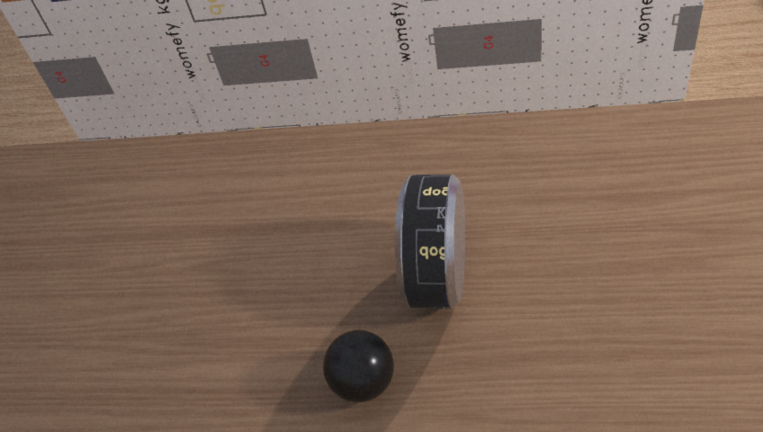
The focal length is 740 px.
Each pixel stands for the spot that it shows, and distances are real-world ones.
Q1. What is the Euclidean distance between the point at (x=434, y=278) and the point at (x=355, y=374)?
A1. 7.2 centimetres

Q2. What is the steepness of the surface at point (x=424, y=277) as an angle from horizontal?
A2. 71°

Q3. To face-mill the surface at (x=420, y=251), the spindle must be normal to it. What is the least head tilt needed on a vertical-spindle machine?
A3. 49°

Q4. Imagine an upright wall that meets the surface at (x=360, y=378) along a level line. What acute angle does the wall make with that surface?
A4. 38°

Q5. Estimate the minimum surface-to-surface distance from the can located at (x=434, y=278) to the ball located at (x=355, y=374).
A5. 2.7 centimetres

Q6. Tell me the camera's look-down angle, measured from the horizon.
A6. 47°

